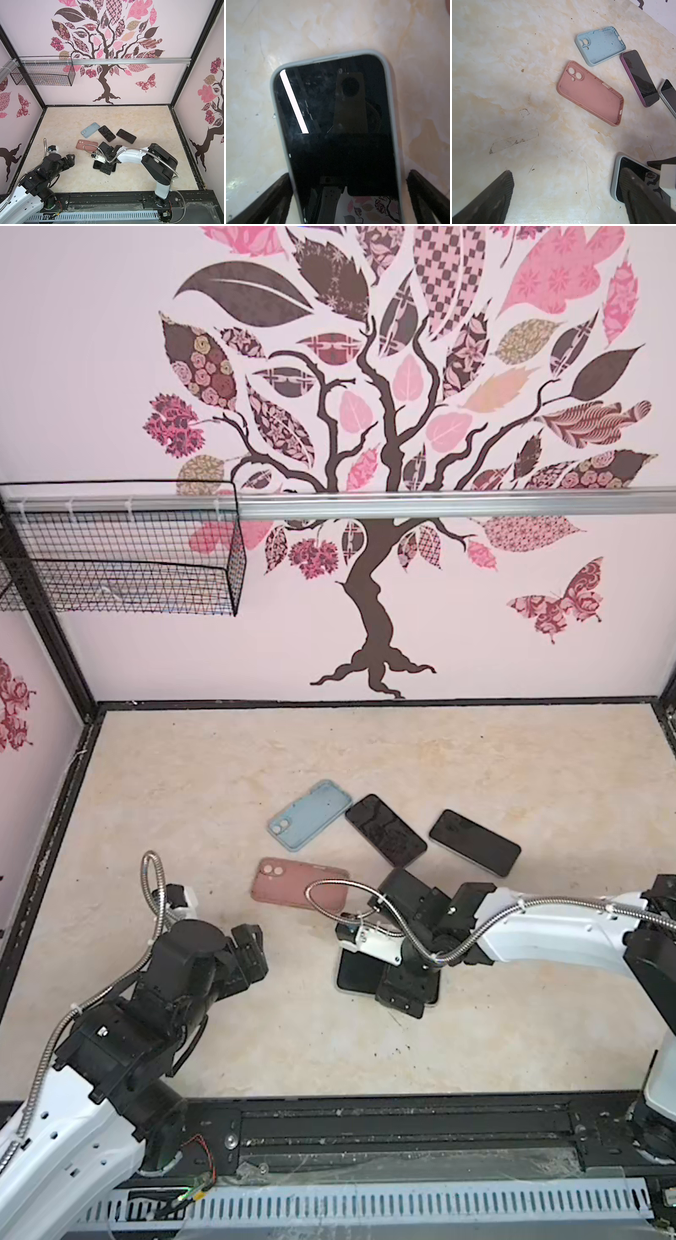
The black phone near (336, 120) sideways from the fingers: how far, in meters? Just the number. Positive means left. 0.007
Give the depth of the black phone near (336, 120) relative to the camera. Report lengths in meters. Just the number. 0.081
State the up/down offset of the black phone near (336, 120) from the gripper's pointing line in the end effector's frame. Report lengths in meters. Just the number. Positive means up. 0.044
